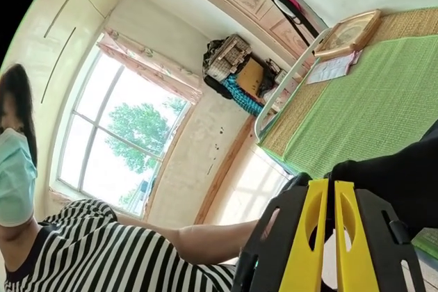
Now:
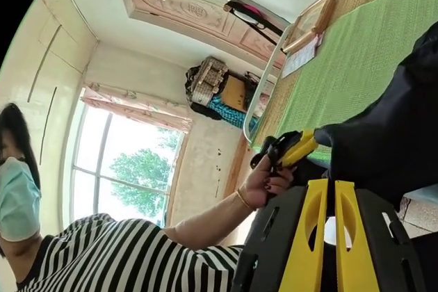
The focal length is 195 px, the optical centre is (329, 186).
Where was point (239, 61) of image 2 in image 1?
[264, 47]
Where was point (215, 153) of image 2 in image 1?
[216, 131]
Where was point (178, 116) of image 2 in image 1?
[189, 85]
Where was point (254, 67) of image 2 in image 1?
[278, 57]
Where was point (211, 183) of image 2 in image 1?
[206, 160]
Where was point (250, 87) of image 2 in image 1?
[268, 75]
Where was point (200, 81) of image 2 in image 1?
[220, 57]
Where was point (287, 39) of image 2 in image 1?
[321, 44]
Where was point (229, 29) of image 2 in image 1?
[264, 14]
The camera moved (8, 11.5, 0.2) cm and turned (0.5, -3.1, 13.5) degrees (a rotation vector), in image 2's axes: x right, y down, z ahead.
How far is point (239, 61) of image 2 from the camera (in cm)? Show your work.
Same point in image 1: (264, 47)
Lens distortion: too large to triangulate
Depth ~ 209.7 cm
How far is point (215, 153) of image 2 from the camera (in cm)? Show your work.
Same point in image 1: (216, 131)
Lens distortion: too large to triangulate
Depth ~ 318.2 cm
